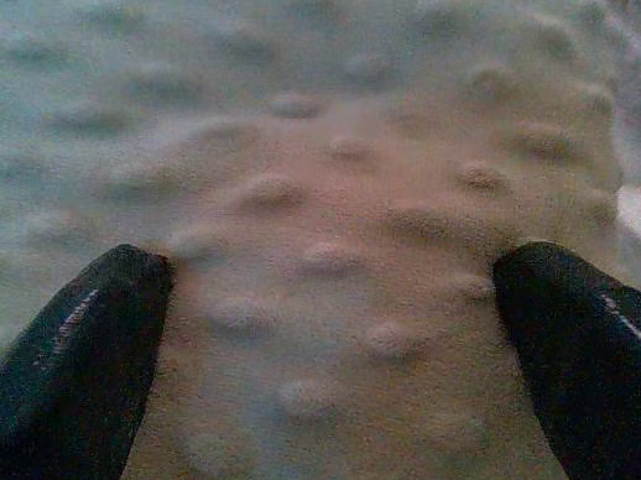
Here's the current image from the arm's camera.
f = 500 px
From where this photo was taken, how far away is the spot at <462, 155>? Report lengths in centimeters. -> ~10.5 cm
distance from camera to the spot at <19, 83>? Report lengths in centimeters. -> ~10.2 cm
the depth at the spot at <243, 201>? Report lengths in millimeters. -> ~99 mm
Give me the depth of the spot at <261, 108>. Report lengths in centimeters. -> ~10.6 cm
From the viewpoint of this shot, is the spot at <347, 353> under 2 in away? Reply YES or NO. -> NO
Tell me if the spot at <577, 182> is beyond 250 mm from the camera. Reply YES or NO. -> NO
